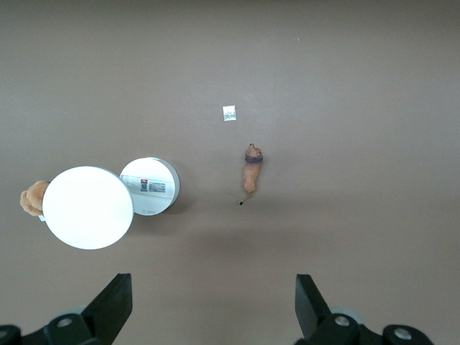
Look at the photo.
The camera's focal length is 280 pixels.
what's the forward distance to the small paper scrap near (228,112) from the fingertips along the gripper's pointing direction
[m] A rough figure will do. 0.41
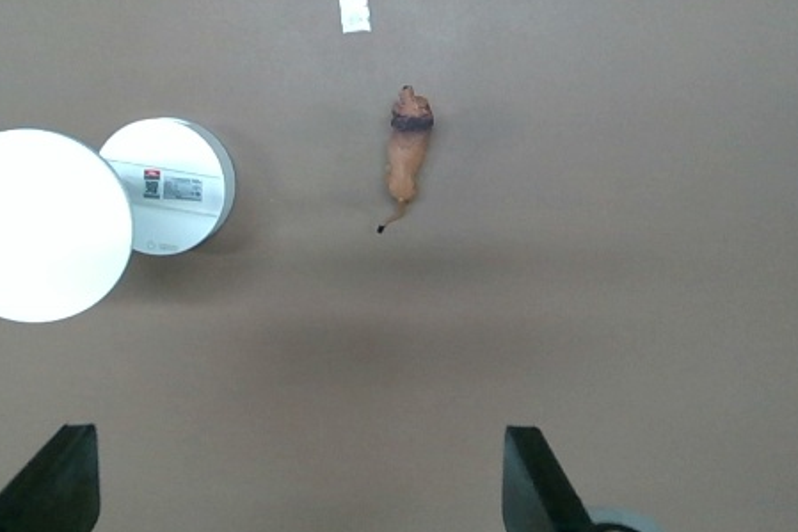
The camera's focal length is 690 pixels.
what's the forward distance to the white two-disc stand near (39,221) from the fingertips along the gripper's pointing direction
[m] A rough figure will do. 0.23
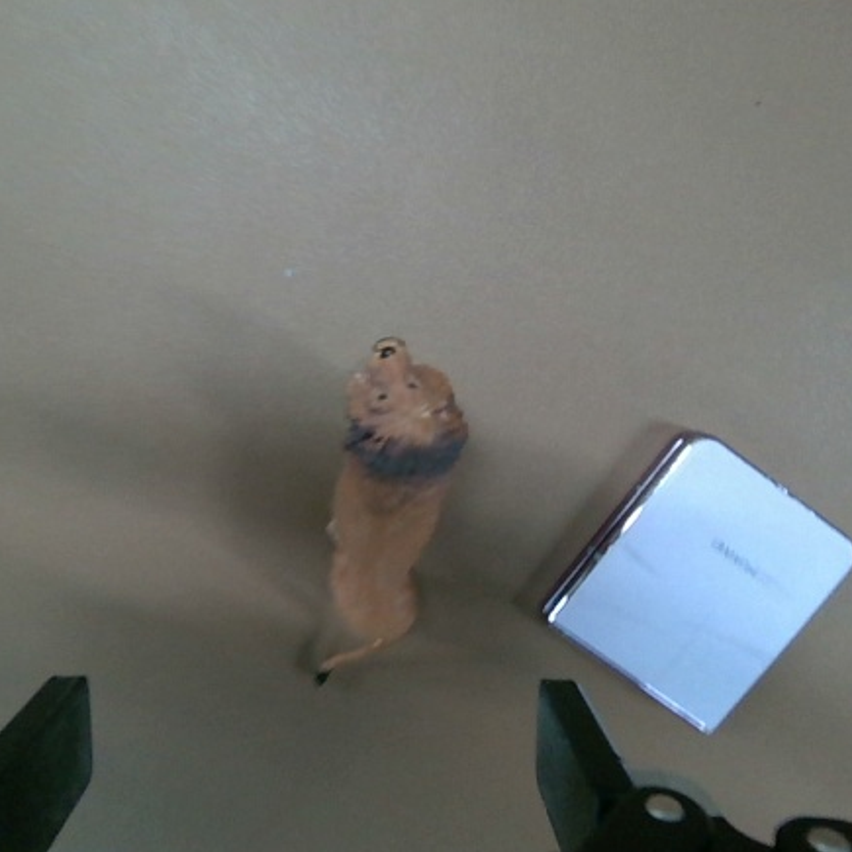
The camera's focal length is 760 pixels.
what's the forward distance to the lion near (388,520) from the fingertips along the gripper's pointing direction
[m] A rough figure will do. 0.07
